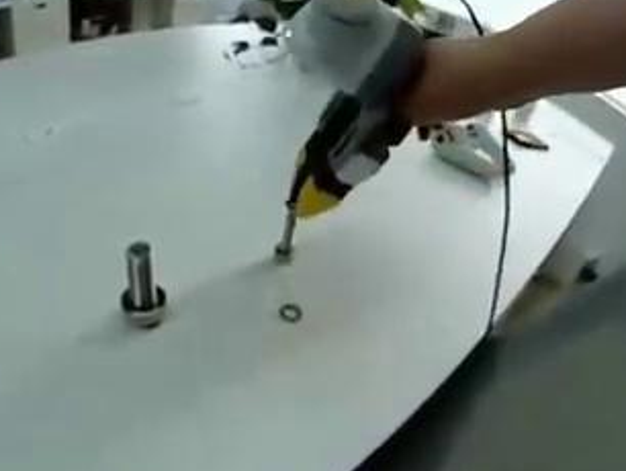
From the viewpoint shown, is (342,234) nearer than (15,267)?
No

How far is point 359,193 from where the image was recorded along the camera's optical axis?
550 mm

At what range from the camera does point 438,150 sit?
2.348 feet

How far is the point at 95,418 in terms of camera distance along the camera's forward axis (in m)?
0.243

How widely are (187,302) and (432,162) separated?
0.496 metres

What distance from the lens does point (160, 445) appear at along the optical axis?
24.2cm

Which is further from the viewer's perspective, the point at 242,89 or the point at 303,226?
the point at 242,89

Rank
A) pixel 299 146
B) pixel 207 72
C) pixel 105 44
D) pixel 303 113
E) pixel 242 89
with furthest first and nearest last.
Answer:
pixel 105 44 → pixel 207 72 → pixel 242 89 → pixel 303 113 → pixel 299 146

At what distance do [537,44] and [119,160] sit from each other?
1.557ft

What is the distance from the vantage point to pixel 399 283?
1.402 feet

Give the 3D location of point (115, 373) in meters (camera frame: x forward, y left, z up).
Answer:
(0.275, 0.140, -0.097)

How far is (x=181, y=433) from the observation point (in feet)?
0.830

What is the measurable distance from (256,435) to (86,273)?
20.9cm

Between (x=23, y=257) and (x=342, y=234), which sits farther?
(x=342, y=234)

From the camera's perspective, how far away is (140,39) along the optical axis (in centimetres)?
106.2

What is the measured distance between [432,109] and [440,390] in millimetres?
220

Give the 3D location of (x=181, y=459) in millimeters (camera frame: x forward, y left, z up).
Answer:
(238, 80, -141)

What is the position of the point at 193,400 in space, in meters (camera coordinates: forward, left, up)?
(0.275, 0.081, -0.113)

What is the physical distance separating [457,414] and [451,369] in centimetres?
4.1

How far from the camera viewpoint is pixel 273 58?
40.43 inches

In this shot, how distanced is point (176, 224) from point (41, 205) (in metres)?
0.159

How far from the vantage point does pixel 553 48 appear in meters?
0.232

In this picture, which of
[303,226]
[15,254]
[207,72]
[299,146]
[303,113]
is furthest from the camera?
[207,72]
